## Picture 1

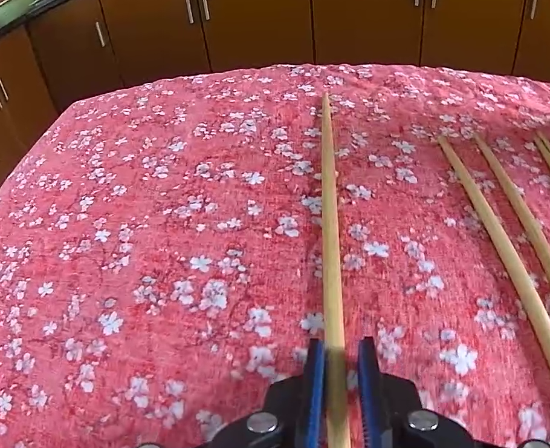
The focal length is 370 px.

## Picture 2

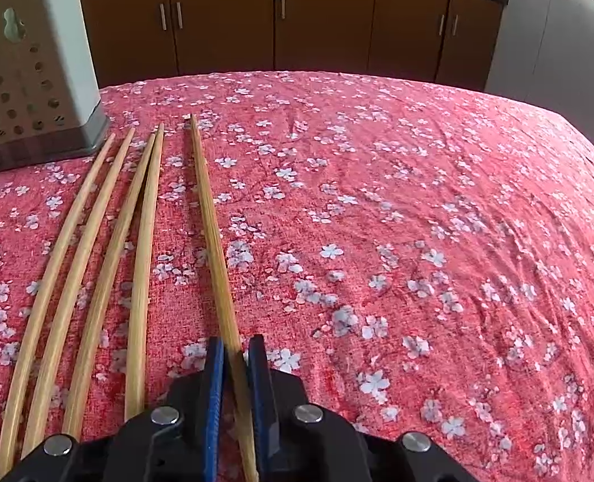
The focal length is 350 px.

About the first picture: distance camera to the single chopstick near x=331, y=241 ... 6 inches
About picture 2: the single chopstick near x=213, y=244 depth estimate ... 6 inches
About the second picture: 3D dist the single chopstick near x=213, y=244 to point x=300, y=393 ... 3 inches
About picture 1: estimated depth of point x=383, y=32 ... 44 inches
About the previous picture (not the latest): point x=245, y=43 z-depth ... 47 inches
